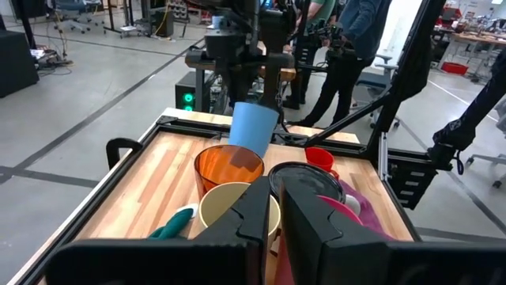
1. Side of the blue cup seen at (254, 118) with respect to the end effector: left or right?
Left.
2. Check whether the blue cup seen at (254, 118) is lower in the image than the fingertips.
No.
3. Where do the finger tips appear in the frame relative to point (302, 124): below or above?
Below.
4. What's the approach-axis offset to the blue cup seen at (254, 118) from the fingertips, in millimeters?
298 millimetres.
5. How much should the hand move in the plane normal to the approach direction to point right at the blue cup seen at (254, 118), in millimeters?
Left: 12 millimetres, then down: 44 millimetres.
